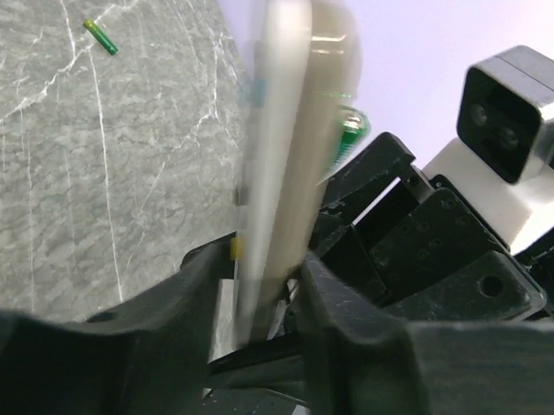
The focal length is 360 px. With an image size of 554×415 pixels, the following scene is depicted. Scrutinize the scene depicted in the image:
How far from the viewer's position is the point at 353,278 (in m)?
0.18

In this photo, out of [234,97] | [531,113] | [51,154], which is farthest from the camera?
[234,97]

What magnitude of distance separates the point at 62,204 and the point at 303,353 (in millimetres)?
299

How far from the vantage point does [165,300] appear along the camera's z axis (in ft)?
0.29

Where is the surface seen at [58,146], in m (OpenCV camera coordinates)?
(-0.210, -0.058, 0.338)

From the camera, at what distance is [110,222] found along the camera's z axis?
1.181 ft

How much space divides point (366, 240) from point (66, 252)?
0.873ft

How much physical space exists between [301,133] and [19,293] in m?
0.30

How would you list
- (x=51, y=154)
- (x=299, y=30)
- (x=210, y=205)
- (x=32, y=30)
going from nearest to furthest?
(x=299, y=30) → (x=51, y=154) → (x=32, y=30) → (x=210, y=205)

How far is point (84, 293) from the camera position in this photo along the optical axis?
0.31m

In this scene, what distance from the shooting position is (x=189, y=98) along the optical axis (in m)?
0.54

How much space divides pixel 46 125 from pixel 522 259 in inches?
15.48

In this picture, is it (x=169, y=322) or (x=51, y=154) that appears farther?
(x=51, y=154)

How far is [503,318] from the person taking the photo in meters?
0.12

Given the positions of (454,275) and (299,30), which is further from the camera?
(454,275)

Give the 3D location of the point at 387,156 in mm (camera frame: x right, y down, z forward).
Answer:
(53, -24, 173)

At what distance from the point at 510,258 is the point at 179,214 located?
14.88 inches

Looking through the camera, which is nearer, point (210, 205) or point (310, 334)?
point (310, 334)

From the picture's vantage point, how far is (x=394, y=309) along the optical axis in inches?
5.36

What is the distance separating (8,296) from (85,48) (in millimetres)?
284

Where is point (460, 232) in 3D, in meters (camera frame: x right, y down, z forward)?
(0.078, 0.011, 0.151)

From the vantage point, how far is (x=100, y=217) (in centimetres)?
35.3

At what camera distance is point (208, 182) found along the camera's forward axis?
1.690 feet
